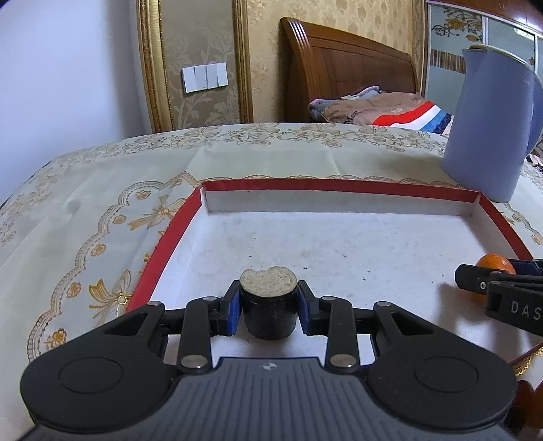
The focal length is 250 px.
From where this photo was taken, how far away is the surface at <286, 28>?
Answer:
86.0 centimeters
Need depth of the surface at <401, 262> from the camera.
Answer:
18.9 centimeters
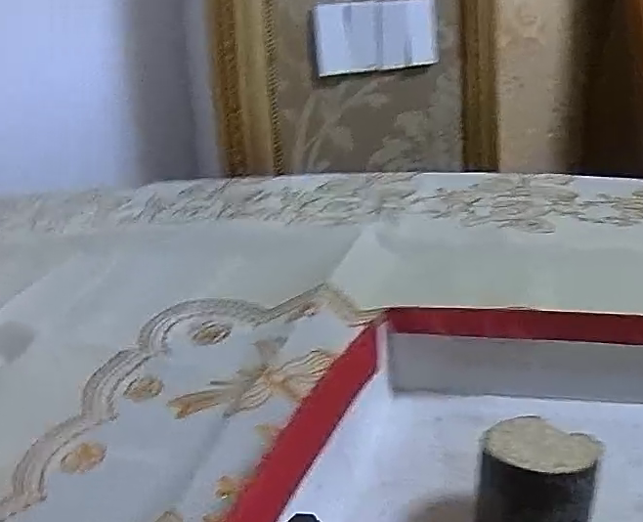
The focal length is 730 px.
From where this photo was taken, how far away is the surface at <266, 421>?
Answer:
26.0 centimeters
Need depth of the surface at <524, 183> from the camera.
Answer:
53.3 centimeters
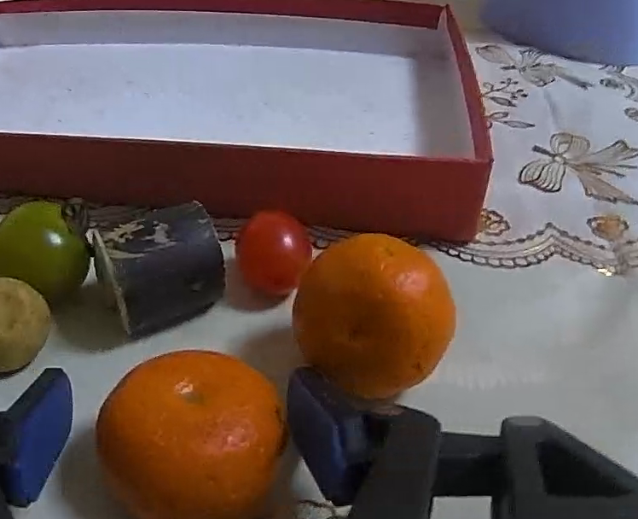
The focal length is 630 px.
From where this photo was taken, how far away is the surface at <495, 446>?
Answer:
9.6 centimeters
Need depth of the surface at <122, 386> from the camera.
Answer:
12.2 centimeters
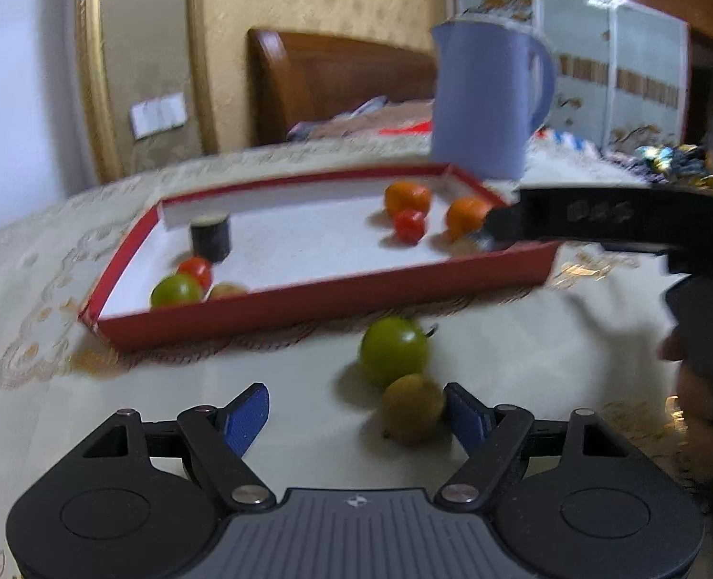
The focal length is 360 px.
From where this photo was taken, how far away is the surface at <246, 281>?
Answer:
24.8 centimeters
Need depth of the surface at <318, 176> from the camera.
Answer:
34.8 centimeters
